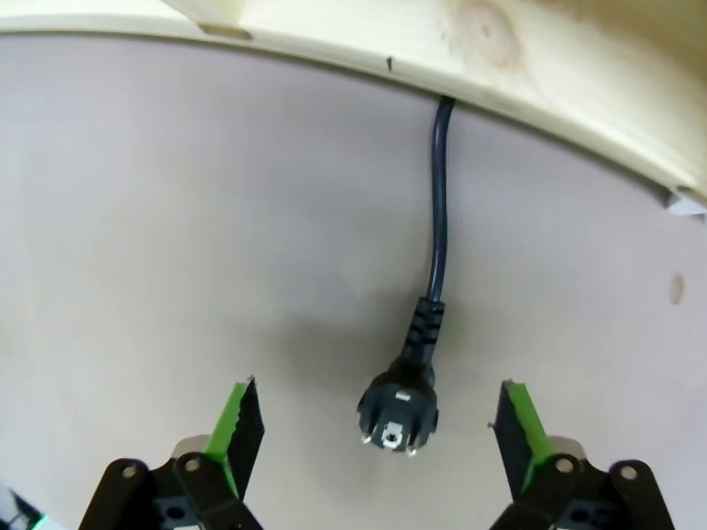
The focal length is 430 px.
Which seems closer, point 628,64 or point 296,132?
point 628,64

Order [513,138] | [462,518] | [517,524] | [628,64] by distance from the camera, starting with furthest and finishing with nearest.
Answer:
[462,518] > [513,138] > [628,64] > [517,524]

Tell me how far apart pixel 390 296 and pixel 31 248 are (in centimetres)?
23.5

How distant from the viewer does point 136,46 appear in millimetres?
203

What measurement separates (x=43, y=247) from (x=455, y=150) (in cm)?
25.4

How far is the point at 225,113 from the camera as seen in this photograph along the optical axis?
203 mm

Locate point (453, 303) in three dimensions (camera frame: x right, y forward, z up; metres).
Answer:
(0.048, 0.204, -0.018)

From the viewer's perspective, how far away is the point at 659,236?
18.4cm

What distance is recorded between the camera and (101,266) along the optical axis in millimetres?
227

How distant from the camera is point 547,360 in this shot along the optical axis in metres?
0.202

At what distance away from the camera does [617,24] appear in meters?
0.110

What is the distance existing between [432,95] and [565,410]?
175 mm

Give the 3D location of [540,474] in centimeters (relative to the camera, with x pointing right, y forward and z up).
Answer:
(4.3, 8.6, -4.8)

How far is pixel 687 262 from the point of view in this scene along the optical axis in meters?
0.183

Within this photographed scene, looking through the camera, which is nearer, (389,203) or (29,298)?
(389,203)

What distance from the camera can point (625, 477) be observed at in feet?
0.258

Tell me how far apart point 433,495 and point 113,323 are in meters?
0.214

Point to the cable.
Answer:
[437, 215]
